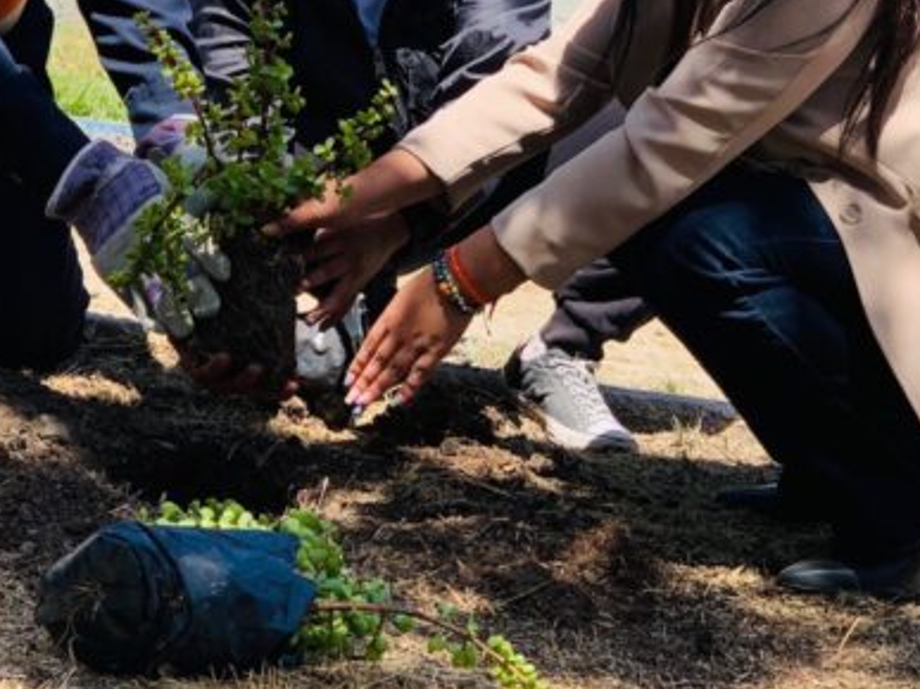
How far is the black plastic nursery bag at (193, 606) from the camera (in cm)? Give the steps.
Opposite edges: (35, 598), (315, 598)
Physical size ≈ 35.6 cm
Size in pixels = 315 - 35 = 280 px
Focal length ≈ 2320 px
Depth = focal length * physical size / size in pixels = 2320 * 35.6 / 280 = 295.0 cm
